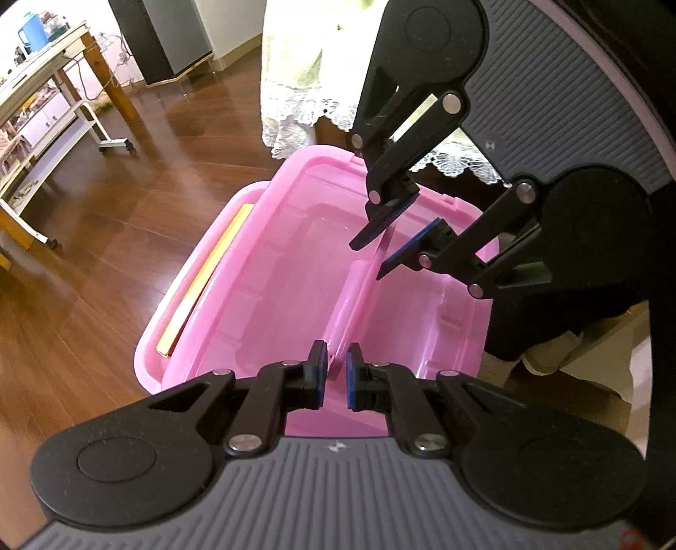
Query: How far is the point at column 385, row 312 beyond the point at column 422, row 26 as seen from the camera? I need it in centimeters. No need to be exact. Say it as you would aloud.
Result: Twelve centimetres.
Query: does the camera sit more than 60 centimetres from the point at column 230, row 101
(yes/no)
Result: Yes.
Query: Of the two, the point at column 451, row 65 and the point at column 303, row 93, which is closest to the camera?
Result: The point at column 451, row 65.
Query: Between the point at column 528, row 122 and the point at column 195, row 273, which is further from where the shot was taken?
Result: The point at column 195, row 273.
Query: How far is the point at column 230, row 101 located from the point at column 451, row 65? I need it in centimeters. No need to be exact. Say it as you would aloud.
Result: One hundred thirty-seven centimetres.
Query: Estimate how far the point at column 303, row 93 lies from the point at column 528, row 122 in the physical scene. I need it in centimeters. No need to be exact. Say it as you would aloud.
Result: Forty centimetres.
